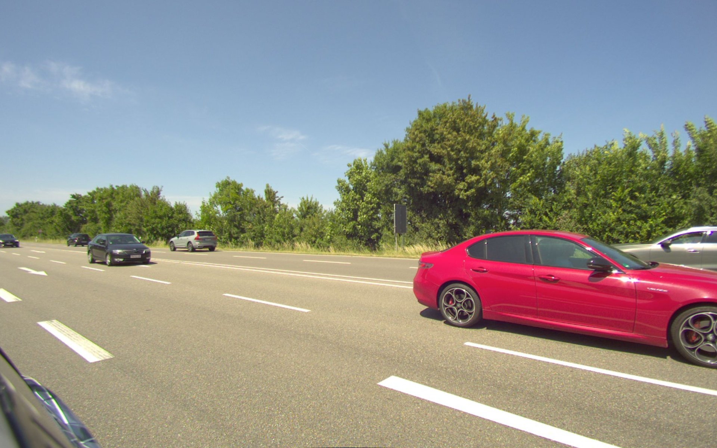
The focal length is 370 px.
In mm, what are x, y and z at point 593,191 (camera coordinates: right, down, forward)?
(11445, -1437, 17692)

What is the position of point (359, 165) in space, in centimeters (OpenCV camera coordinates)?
(47, -418, 2809)

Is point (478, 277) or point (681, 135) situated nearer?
point (478, 277)

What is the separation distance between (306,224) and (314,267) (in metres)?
15.9

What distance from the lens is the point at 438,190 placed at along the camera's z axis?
70.9ft

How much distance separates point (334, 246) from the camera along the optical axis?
1067 inches

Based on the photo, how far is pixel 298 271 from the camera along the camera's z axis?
13499mm

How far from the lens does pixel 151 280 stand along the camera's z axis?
1162cm

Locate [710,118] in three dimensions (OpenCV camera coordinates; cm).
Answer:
(1665, -472, 1732)

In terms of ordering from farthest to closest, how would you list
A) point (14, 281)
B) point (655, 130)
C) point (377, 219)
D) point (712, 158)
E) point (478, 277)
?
1. point (377, 219)
2. point (655, 130)
3. point (712, 158)
4. point (14, 281)
5. point (478, 277)

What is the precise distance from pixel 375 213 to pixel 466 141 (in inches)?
358

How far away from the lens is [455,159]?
21091 mm

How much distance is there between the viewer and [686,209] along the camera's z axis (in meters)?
15.5

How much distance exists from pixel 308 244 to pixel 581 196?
62.9 ft

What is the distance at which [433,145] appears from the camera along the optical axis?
21643 mm

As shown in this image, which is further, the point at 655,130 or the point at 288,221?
the point at 288,221

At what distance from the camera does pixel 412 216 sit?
24.1 metres

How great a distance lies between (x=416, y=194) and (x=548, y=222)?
761 centimetres

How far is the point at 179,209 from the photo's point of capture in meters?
47.9

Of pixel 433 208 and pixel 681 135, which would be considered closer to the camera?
pixel 681 135

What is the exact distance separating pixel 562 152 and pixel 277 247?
21925 mm

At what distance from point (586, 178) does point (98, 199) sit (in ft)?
205

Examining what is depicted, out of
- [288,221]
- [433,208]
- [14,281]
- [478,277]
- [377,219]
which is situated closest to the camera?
[478,277]
